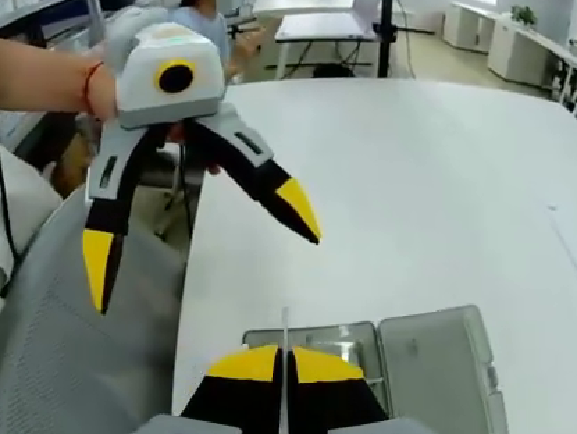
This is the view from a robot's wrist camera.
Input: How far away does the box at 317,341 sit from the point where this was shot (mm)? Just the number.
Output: 254
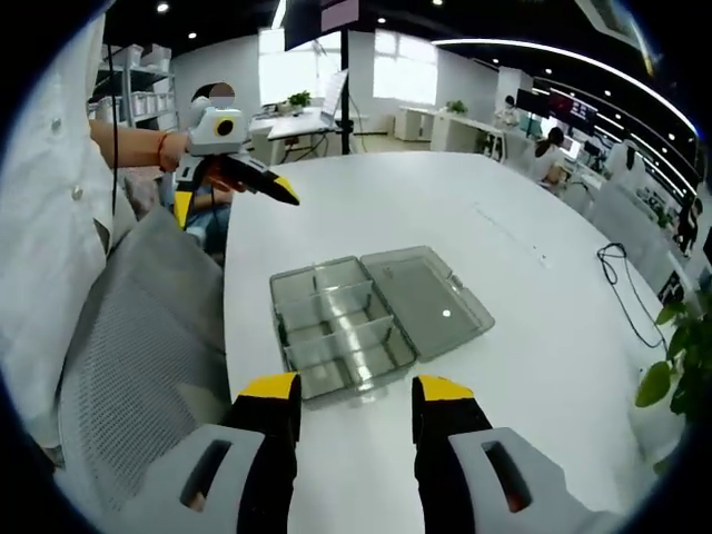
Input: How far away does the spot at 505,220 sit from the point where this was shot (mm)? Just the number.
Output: 492
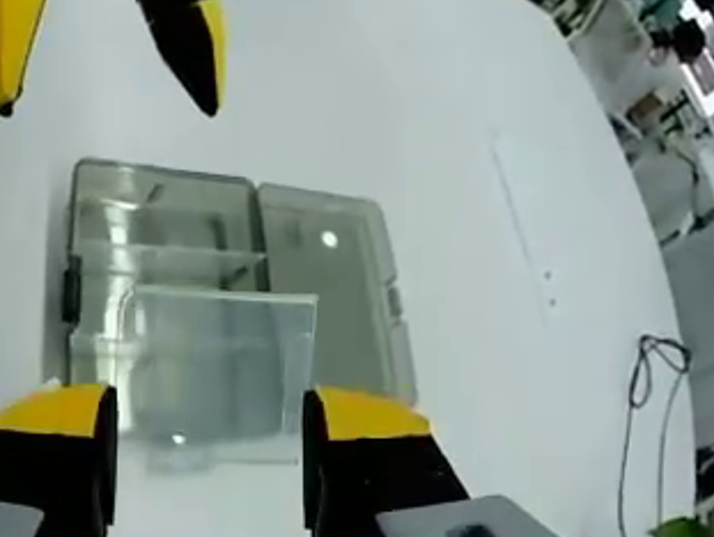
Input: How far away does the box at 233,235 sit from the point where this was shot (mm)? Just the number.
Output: 311
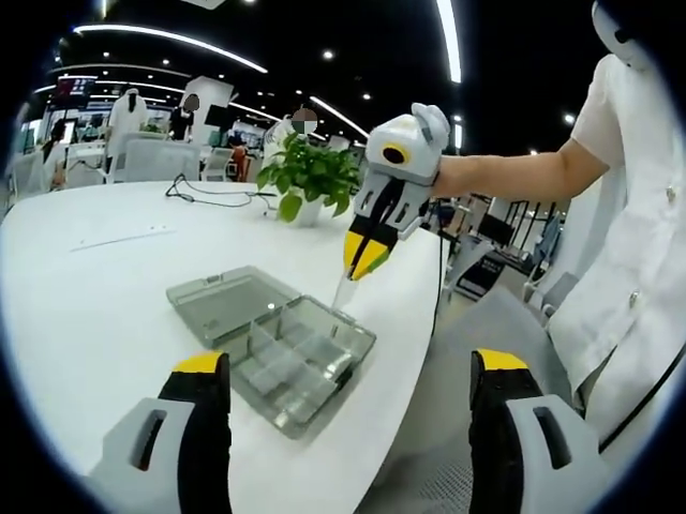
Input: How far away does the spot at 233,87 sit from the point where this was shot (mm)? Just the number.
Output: 3615
